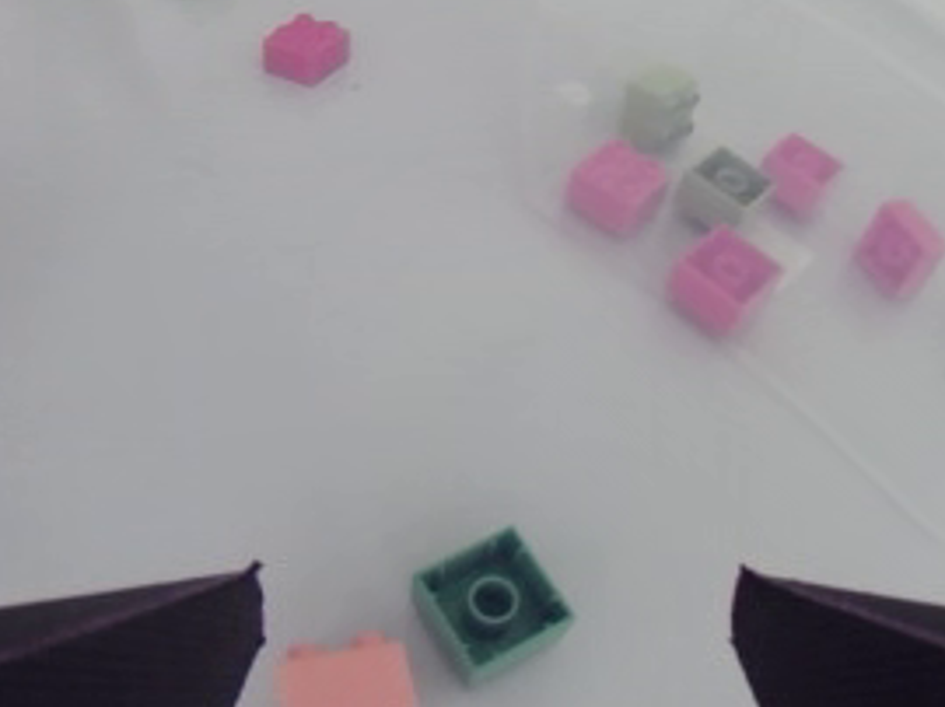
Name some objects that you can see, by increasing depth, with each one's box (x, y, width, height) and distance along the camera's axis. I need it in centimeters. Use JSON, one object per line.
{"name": "teal toy brick", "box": [413, 528, 161, 158], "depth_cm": 20.9}
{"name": "bright pink toy brick", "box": [668, 228, 112, 108], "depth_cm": 28.7}
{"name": "bright pink toy brick", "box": [567, 140, 101, 94], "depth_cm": 30.9}
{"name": "teal toy brick", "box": [676, 147, 94, 84], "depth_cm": 31.4}
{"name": "bright pink toy brick", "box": [760, 133, 84, 87], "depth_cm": 33.5}
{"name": "teal toy brick", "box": [620, 63, 80, 91], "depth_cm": 33.9}
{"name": "bright pink toy brick", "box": [262, 14, 88, 74], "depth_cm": 35.0}

